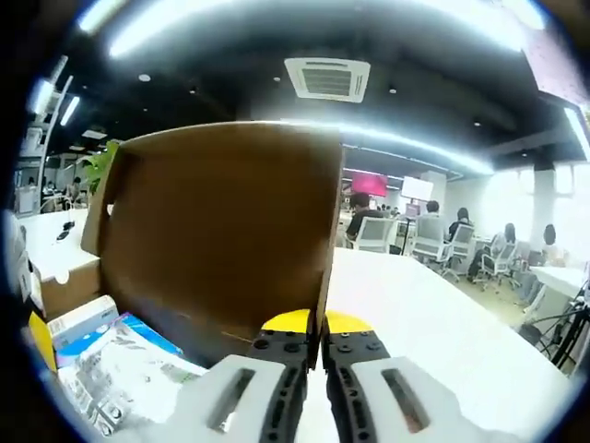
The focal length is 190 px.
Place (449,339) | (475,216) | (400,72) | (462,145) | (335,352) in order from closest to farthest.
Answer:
1. (335,352)
2. (449,339)
3. (400,72)
4. (462,145)
5. (475,216)

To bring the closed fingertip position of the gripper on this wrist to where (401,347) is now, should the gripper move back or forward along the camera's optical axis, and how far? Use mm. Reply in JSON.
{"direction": "forward", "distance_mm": 98}

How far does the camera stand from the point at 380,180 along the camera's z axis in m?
2.886

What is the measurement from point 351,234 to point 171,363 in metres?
2.209

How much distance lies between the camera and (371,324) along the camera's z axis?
0.292 m

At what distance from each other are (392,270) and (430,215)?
2.109 meters

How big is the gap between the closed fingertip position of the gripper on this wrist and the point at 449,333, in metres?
0.303

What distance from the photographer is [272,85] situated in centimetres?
214.6

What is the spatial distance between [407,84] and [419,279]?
7.840 ft

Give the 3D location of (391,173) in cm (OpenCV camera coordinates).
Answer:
(205.8, -130.3, 454.8)

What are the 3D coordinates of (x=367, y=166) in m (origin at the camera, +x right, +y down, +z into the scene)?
(1.403, -1.447, 4.529)

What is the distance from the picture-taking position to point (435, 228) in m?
2.151

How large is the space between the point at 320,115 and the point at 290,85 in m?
0.913

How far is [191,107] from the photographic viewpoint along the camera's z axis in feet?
8.207

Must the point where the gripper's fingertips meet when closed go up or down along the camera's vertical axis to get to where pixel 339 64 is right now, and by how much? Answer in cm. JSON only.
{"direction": "up", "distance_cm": 173.6}

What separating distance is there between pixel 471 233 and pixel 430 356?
3215mm

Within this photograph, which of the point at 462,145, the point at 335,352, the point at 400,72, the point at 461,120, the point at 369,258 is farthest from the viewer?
the point at 462,145

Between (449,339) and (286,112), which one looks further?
(286,112)

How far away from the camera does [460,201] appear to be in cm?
375.7

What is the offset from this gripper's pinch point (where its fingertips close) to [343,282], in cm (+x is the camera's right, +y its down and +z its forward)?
(7.1, 9.1, 34.4)

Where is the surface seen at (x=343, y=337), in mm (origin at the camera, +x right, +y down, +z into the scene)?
(15, 51, 77)

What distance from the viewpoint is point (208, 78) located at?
185.0cm

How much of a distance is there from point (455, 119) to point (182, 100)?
441.6 cm

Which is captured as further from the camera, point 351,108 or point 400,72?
point 351,108

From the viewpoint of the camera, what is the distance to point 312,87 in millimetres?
2029

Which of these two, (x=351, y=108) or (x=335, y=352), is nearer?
(x=335, y=352)

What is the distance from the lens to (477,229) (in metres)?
3.032
